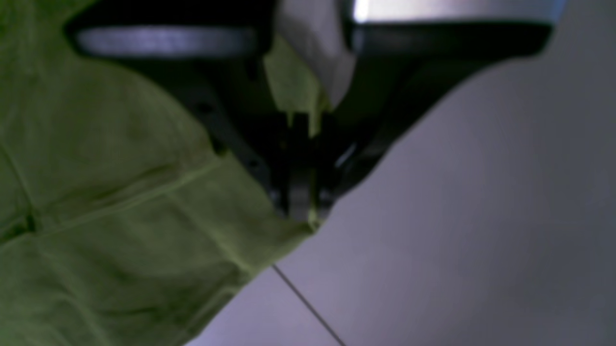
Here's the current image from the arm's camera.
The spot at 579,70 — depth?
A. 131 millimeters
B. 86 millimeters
A
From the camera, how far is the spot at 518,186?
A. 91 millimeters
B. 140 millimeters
B
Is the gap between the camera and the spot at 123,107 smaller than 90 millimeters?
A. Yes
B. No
B
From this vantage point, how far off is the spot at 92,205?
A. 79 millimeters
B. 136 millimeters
B
